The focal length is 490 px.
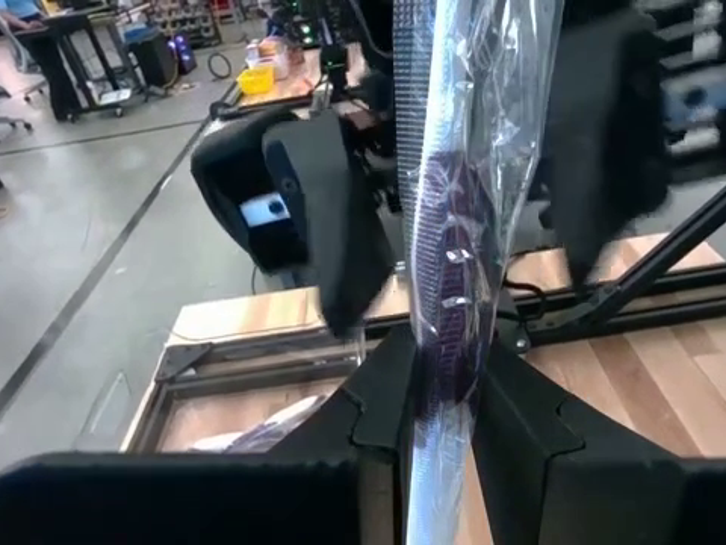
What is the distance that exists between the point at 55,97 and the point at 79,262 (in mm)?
2944

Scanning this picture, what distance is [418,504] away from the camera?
3.82 inches

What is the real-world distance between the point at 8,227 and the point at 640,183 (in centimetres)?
407.0

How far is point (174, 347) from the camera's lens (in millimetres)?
643

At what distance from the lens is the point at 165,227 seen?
297.5cm

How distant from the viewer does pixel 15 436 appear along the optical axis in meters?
1.810

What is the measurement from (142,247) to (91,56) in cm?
326.6

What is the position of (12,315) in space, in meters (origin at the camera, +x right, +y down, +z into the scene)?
(-1.704, 0.211, 2.490)

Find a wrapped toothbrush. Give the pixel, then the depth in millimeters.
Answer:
(457, 182), 85 millimeters

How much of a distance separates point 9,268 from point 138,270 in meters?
0.879

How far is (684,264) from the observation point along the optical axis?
1.973 ft

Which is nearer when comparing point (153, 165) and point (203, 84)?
point (153, 165)

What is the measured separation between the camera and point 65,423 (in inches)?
71.75

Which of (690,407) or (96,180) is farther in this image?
(96,180)

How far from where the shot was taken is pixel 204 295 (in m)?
2.318

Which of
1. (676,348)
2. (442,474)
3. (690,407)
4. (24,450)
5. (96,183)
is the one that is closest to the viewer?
(442,474)

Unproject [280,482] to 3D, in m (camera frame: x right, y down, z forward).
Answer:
(-0.006, 0.015, 0.035)

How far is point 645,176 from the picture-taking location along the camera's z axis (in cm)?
13.6
